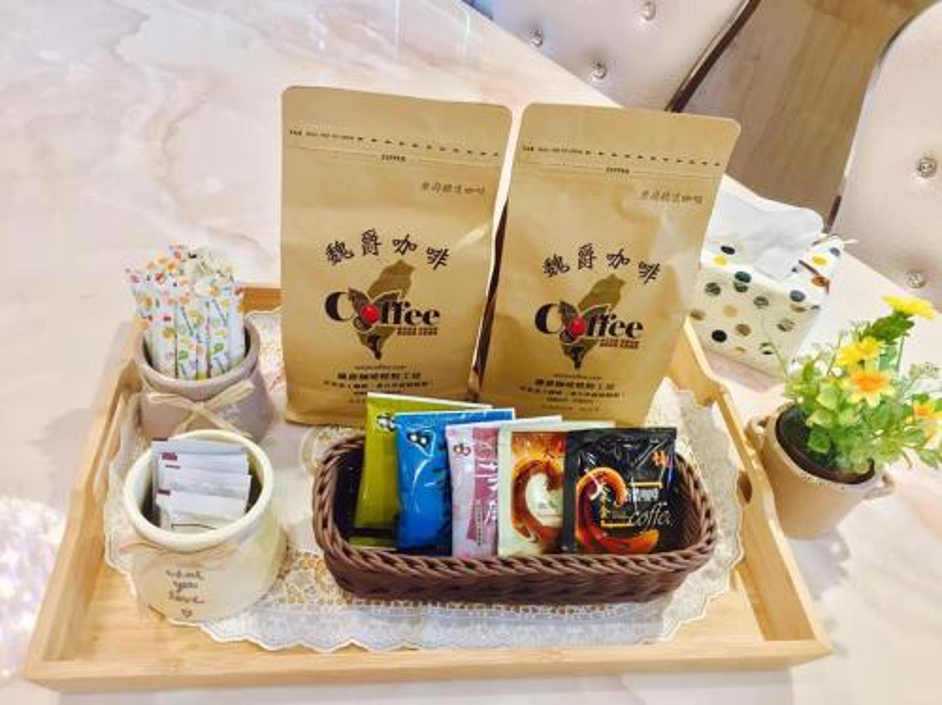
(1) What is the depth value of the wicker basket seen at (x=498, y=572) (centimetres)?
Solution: That's 73.7 centimetres.
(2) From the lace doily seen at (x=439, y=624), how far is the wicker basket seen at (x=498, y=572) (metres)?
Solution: Somewhere around 0.062 metres.
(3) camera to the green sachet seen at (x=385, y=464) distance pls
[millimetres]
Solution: 776 millimetres or so.
